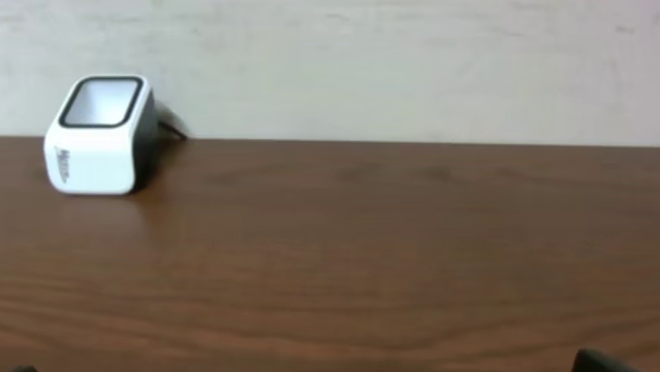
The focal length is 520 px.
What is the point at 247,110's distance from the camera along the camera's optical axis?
59.0 centimetres

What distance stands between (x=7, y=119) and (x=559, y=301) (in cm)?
62.6

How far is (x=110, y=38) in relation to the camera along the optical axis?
556mm

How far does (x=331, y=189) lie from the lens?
0.50m

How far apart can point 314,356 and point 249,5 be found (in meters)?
0.38

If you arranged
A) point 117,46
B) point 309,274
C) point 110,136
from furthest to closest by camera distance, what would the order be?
point 117,46, point 110,136, point 309,274

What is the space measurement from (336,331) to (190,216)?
19.3cm

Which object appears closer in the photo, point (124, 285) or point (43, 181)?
point (124, 285)

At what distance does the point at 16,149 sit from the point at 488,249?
52.8 cm

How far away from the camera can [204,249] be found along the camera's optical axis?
0.41 m

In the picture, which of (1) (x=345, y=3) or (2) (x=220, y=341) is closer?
(2) (x=220, y=341)

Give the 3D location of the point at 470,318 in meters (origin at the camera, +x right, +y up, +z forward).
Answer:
(0.093, -0.088, 0.342)

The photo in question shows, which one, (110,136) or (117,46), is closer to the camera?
(110,136)

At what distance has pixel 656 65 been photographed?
556mm

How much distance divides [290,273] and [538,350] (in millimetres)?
176

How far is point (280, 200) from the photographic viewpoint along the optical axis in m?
0.48

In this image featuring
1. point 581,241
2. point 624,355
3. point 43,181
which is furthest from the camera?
point 43,181

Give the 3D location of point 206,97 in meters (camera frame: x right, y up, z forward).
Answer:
(-0.141, 0.101, 0.584)

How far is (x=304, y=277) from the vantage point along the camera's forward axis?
1.246ft

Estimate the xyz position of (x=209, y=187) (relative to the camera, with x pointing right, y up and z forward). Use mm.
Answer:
(-119, -2, 503)

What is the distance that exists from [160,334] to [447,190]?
296 mm

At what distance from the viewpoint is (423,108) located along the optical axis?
58.4 cm

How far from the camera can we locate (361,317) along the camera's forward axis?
1.123 feet
